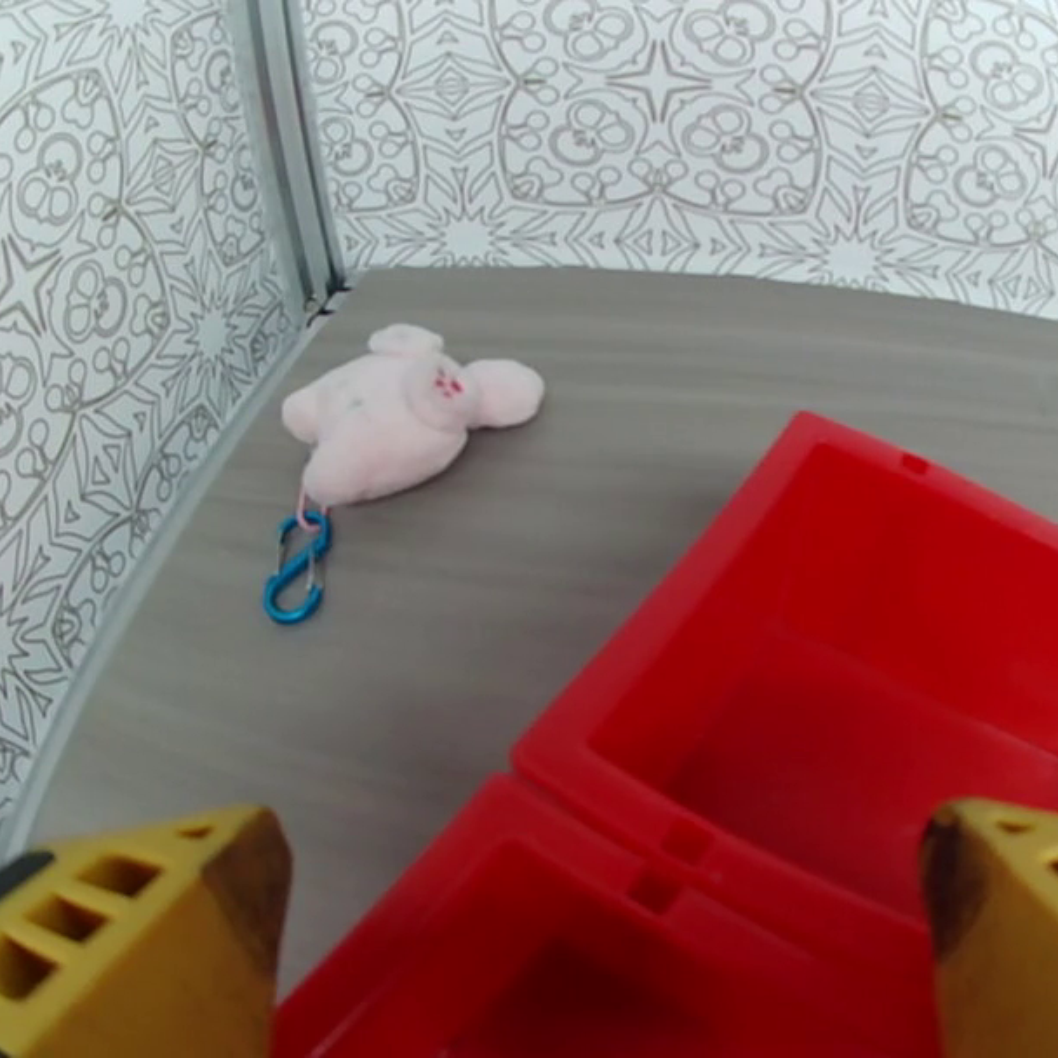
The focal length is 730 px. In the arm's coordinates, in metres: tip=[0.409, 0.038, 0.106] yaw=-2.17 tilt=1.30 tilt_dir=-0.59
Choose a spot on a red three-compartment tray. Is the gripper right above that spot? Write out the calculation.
Red three-compartment tray: at (683, 879)
Spot straight below the gripper: (604, 909)
Offset right in the picture ~ 0.013 m
Offset up in the picture ~ 0.003 m
Picture right, in the arm's axes = (cos(yaw), sin(yaw)) = (cos(-2.17), sin(-2.17)) = (-0.564, -0.826)
Picture up, in the arm's axes = (-sin(yaw), cos(yaw)) = (0.826, -0.564)
Move = offset right * picture right + offset up * picture up = 0.013 * (-0.564, -0.826) + 0.003 * (0.826, -0.564) = (-0.005, -0.012) m
Target = tip + move = (0.409, 0.038) + (-0.005, -0.012) = (0.404, 0.026) m
Distance to move = sqrt((-0.005)**2 + (-0.012)**2) = 0.013 m
Lined up (within 0.02 m)? 0.013 < 0.02, so yes
